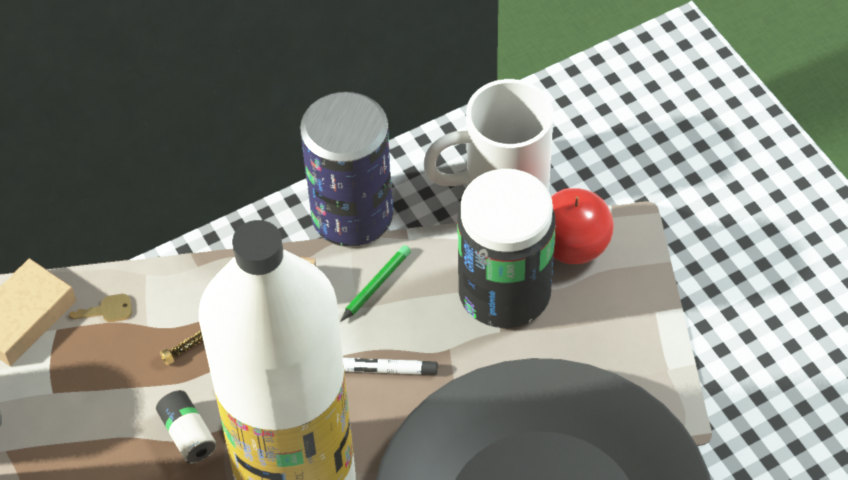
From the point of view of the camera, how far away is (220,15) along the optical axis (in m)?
1.910

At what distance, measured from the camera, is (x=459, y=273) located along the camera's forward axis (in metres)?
1.471

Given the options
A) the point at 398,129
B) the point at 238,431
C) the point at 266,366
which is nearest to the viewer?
the point at 266,366

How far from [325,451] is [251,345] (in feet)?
0.485

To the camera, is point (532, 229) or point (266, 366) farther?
point (532, 229)

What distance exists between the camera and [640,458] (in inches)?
55.63

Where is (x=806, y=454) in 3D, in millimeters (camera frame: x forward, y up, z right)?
(1424, -159, 283)

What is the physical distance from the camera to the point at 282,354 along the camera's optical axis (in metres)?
1.200

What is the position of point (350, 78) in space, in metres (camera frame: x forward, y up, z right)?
(2.096, 0.176, -0.080)

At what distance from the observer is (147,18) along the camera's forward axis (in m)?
1.859

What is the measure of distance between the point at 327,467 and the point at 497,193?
0.241 metres

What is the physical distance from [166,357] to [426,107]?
805 millimetres

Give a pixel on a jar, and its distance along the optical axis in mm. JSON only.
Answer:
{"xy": [505, 248], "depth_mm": 1398}

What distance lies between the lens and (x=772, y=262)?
152.1cm

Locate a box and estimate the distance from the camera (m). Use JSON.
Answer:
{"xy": [30, 308], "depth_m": 1.484}

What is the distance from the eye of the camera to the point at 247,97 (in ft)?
6.654

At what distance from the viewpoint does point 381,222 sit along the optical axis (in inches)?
59.91

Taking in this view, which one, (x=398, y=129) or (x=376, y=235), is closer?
(x=376, y=235)

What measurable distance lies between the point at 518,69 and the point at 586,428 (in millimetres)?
1217
